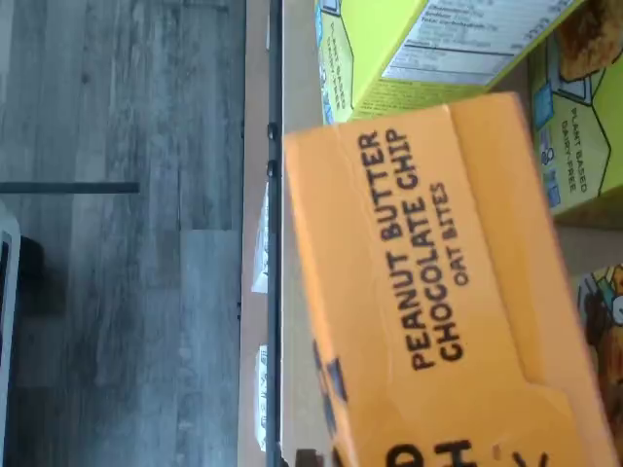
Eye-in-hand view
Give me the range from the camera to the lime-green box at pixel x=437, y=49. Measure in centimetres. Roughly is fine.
19 cm.

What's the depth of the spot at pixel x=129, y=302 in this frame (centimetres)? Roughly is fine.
93 cm.

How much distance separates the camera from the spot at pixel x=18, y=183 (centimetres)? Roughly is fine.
96 cm.

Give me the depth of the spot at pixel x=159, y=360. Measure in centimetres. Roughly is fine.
92 cm.

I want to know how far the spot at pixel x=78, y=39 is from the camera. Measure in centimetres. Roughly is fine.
103 cm.

